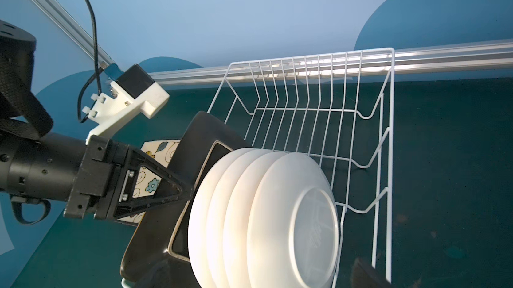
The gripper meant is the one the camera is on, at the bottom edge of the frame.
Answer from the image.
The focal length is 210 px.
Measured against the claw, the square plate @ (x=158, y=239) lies left.
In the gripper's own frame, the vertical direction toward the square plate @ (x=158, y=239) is down.
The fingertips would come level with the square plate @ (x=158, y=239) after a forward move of 9.6 centimeters.
